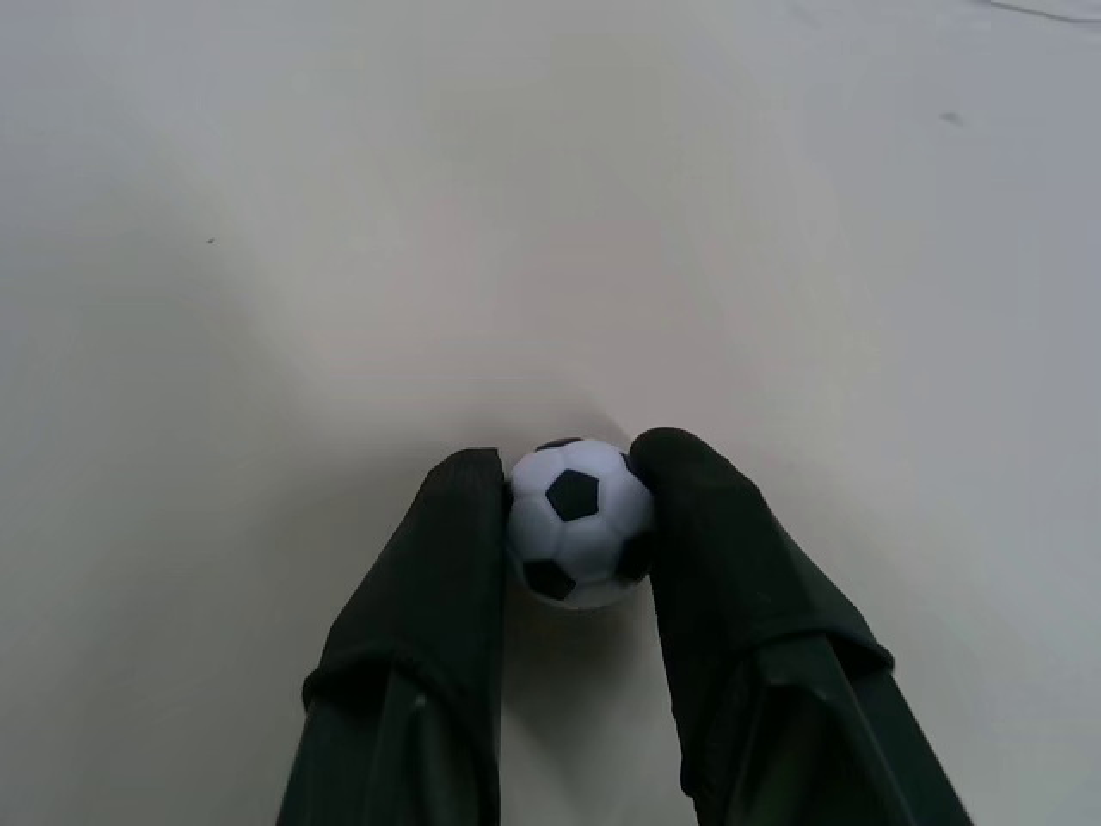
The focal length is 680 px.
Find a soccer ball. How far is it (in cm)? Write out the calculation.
Position in the image: (582, 511)
Edges: (580, 439), (580, 608)
Size in pixels = 608 - 439 = 169 px
Actual size ≈ 2.2 cm
Depth = focal length * actual size / size in pixels = 680 * 2.2 / 169 = 8.9 cm
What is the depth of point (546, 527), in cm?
8.3
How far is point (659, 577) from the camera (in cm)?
8.4
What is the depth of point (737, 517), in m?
0.07
